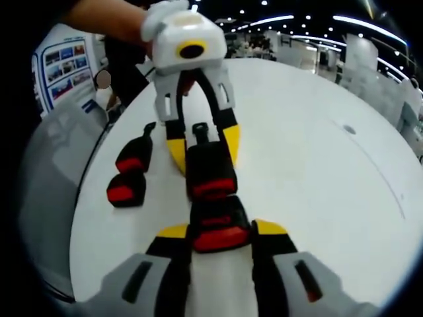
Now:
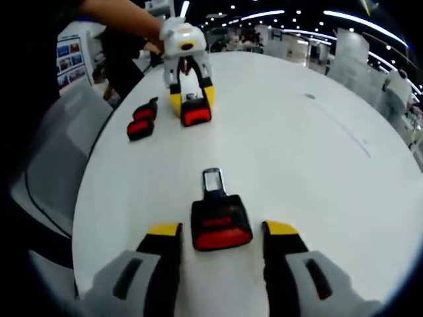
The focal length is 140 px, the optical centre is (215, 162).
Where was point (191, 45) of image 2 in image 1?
[200, 50]
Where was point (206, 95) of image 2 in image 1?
[226, 140]
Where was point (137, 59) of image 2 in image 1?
[141, 64]
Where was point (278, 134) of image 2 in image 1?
[328, 215]
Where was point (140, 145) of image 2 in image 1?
[128, 220]
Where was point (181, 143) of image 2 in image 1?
hidden
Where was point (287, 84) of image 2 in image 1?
[320, 108]
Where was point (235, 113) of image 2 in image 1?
[270, 171]
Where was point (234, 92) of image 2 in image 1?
[262, 123]
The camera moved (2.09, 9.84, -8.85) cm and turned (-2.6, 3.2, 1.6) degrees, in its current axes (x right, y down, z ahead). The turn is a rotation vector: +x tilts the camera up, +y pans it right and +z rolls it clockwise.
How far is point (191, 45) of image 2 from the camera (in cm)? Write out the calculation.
In image 1: (200, 50)
Lens distortion: too large to triangulate
Depth by eye ≈ 18.1 cm
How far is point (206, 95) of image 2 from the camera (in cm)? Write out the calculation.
In image 1: (226, 140)
Lens distortion: too large to triangulate
Depth by eye ≈ 24.7 cm
